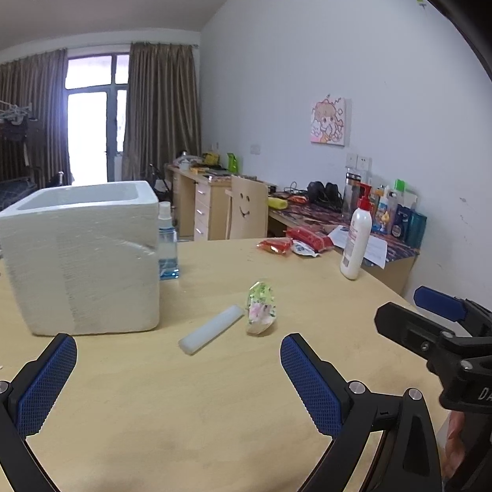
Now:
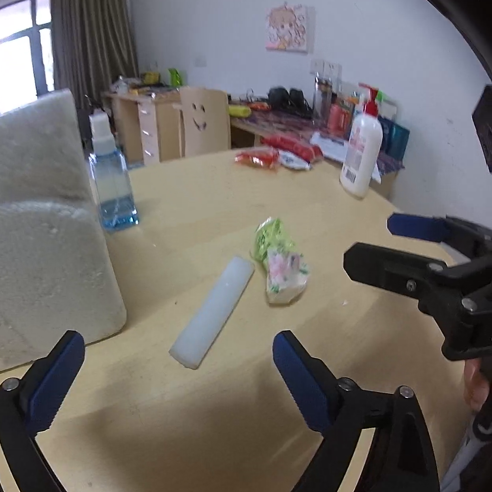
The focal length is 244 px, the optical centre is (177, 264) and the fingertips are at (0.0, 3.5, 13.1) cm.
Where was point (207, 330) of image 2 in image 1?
[203, 337]
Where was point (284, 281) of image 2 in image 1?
[256, 317]
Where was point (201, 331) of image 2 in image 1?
[200, 336]
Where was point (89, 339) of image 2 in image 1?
[133, 329]
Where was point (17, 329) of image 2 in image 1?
[99, 305]
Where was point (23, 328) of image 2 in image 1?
[101, 306]
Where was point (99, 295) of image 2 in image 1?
[149, 299]
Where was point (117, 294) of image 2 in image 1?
[158, 305]
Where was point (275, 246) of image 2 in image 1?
[257, 298]
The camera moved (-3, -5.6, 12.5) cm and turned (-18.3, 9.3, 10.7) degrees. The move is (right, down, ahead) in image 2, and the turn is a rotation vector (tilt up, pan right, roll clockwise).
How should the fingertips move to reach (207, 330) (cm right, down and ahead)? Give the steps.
Match in image 1: (203, 337)
Lens distortion: small
Corrected for the turn = (203, 337) rotated by (18.3, -9.3, -10.7) degrees = (168, 255)
Parallax in y = 255 - 330 = -75 px
Pixels from centre = 255 - 264 = -9 px
Depth = (focal length * move down - pixels from centre * move ahead) / parallax = (244 * (-5.6) - (-9) * 12.5) / (-75) = (-1366.4 - (-112.5)) / (-75) = -1253.9 / (-75) = 16.7 cm
Right of the camera: about 2.1 cm
Down from the camera: about 4.8 cm
From the fingertips = (right, down, depth) - fingertips = (2.1, 4.8, 16.7) - (0.0, 3.5, 13.1) = (2.1, 1.3, 3.6) cm
Between the fingers? no
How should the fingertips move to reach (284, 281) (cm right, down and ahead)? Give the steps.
Match in image 1: (256, 317)
Lens distortion: small
Corrected for the turn = (256, 317) rotated by (18.3, -9.3, -10.7) degrees = (214, 227)
Parallax in x = 214 - 284 = -70 px
Pixels from centre = 214 - 177 = 37 px
Depth = (focal length * move right - pixels from centre * move ahead) / parallax = (244 * (-3) - 37 * 12.5) / (-70) = (-732 - 462.5) / (-70) = -1194.5 / (-70) = 17.1 cm
Right of the camera: about 8.0 cm
Down from the camera: about 1.3 cm
From the fingertips = (right, down, depth) - fingertips = (8.0, 1.3, 17.1) - (0.0, 3.5, 13.1) = (8.0, -2.2, 4.0) cm
Between the fingers? no
